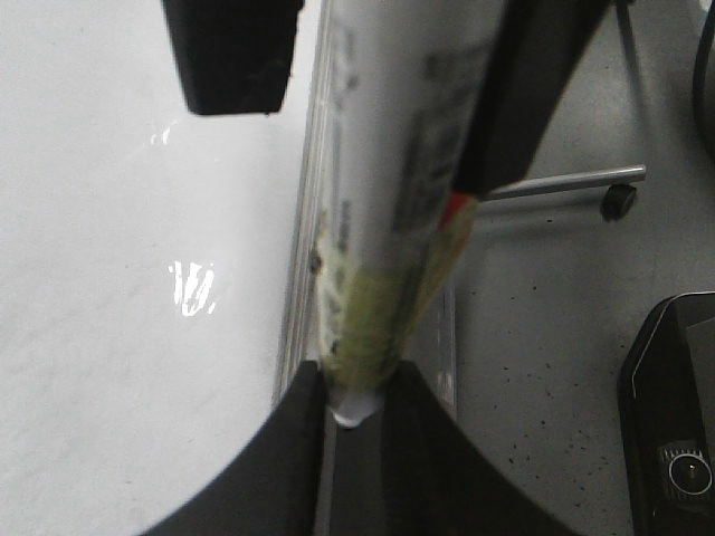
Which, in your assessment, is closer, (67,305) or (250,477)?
(250,477)

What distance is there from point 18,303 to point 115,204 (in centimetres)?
4.6

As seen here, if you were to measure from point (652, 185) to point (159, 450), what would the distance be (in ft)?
3.462

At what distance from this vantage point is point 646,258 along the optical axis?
97.7cm

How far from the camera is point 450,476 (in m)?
0.074

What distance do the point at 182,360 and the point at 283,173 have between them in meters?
0.092

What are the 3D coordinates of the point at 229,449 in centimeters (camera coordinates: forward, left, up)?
(19.3, 4.5, -7.1)

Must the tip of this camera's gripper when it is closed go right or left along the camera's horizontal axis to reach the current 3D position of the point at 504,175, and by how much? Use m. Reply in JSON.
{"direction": "right", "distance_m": 0.022}

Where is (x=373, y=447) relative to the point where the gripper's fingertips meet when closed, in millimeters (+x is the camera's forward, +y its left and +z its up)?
(96, -6, -44)

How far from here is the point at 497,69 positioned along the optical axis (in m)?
0.064

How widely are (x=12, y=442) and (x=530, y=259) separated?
954 mm

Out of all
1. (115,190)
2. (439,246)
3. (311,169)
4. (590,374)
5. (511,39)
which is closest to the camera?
(511,39)

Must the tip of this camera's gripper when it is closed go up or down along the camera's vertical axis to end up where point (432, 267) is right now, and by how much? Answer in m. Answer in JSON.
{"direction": "up", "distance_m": 0.030}

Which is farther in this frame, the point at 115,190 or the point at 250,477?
the point at 115,190

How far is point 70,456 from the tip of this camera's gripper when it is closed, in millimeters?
110

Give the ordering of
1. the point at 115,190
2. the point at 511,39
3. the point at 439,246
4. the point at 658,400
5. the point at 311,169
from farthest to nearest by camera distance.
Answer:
the point at 658,400 > the point at 311,169 > the point at 115,190 > the point at 439,246 > the point at 511,39

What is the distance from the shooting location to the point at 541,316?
0.970 m

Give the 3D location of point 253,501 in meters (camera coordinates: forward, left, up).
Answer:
(0.066, 0.012, -0.030)

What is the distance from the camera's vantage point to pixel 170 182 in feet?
0.710

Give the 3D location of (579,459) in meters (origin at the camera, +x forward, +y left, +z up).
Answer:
(0.866, -0.344, -0.333)

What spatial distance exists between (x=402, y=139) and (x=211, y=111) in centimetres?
5.7

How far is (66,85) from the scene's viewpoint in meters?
0.210

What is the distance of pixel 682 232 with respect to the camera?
3.222 ft

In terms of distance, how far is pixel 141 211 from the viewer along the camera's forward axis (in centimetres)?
20.7

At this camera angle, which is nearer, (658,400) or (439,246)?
(439,246)

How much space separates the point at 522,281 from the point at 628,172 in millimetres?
282

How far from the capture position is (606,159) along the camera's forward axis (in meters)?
1.086
